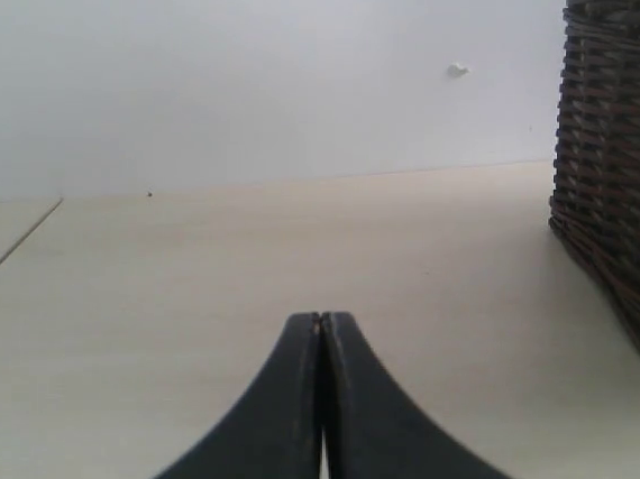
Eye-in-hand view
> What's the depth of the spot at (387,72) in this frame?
About 55.6 centimetres from the camera.
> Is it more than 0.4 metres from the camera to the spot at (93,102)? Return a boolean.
True
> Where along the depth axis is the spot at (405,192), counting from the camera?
The spot at (405,192) sits about 57.3 centimetres away.
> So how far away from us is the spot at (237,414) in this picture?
Its depth is about 8.0 centimetres.
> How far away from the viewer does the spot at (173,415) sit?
Roughly 32.6 centimetres.
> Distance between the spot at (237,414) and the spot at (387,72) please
About 52.1 centimetres.
